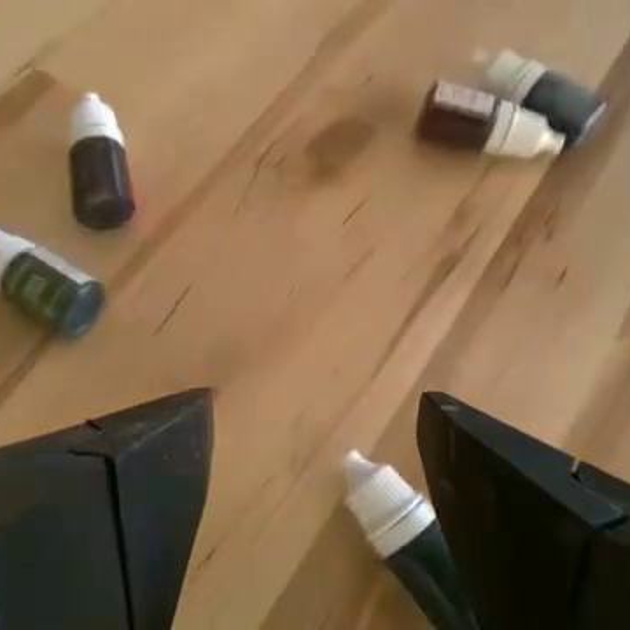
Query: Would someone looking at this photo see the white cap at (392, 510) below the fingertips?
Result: Yes
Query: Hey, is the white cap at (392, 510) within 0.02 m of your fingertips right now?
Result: No
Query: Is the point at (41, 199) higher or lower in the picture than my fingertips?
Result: Higher
